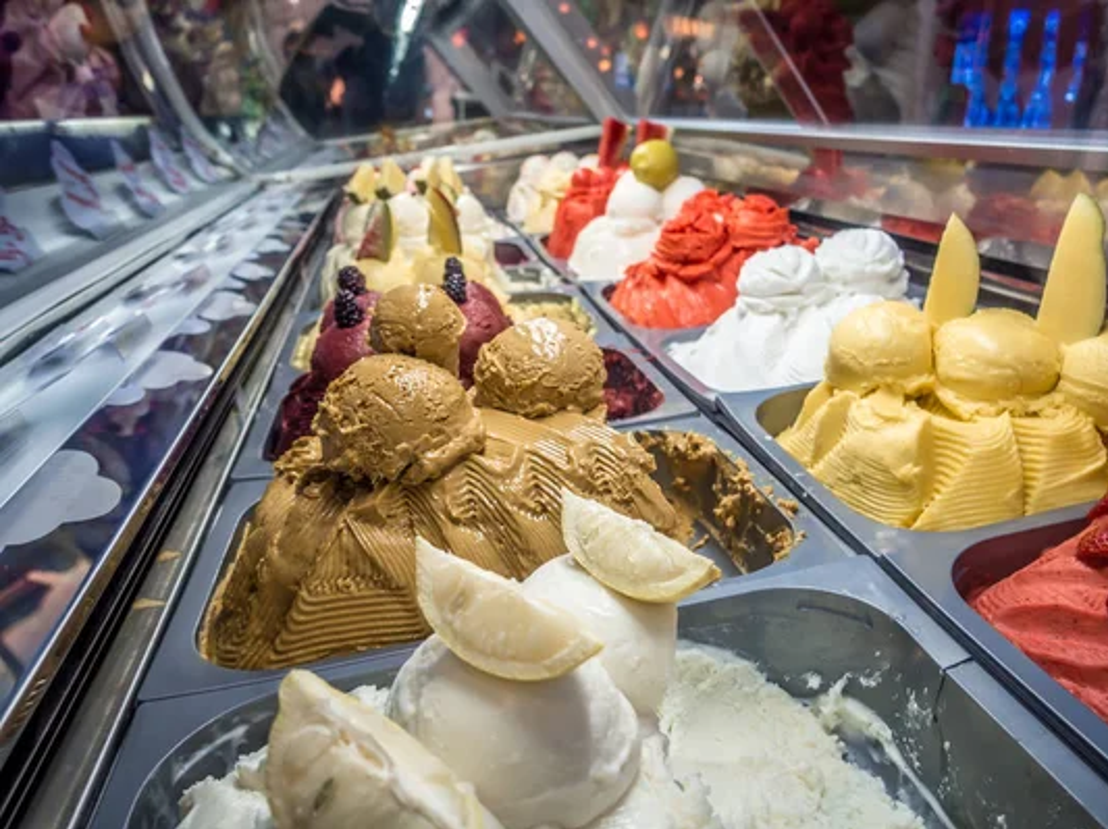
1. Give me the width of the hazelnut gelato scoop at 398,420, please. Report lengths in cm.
Approx. 6.7 centimetres.
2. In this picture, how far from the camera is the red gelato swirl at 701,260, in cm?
Approx. 85.0 centimetres.
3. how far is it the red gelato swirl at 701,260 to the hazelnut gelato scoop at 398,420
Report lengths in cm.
Approx. 48.4 centimetres.
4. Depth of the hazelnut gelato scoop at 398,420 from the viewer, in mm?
Approx. 412 millimetres.
